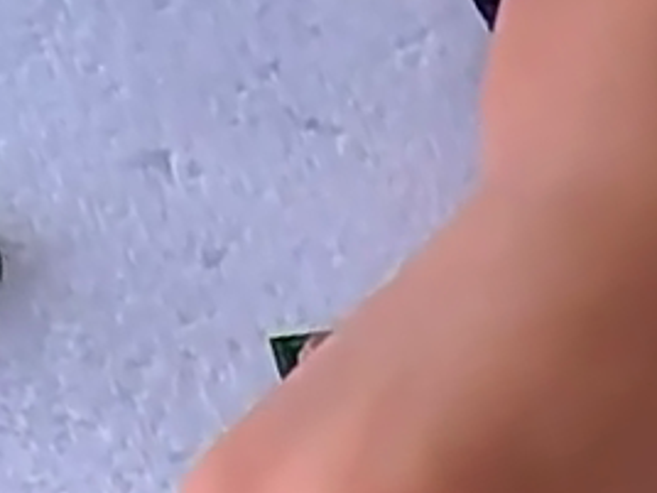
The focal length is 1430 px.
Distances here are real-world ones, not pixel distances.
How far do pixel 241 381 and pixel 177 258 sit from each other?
2.5 cm

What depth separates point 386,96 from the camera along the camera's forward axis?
25.0cm

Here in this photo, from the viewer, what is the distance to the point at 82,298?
0.781 ft

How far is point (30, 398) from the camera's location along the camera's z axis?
0.754 ft

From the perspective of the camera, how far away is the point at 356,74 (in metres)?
0.253

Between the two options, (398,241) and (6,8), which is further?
(6,8)

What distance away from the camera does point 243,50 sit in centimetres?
25.9

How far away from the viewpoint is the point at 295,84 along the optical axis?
254mm

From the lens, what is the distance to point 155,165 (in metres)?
0.249

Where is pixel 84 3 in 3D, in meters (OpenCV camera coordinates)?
(-0.045, -0.045, 0.272)

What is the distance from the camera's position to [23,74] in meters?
0.266

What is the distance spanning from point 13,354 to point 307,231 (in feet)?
0.167

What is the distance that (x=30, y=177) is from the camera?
252 millimetres

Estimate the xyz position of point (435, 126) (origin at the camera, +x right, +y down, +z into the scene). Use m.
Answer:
(0.018, -0.021, 0.246)

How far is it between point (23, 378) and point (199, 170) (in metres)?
0.046

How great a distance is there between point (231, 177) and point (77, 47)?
43 millimetres

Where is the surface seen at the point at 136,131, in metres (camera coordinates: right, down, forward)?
(-0.033, -0.020, 0.254)

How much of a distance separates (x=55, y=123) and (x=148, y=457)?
2.64 inches
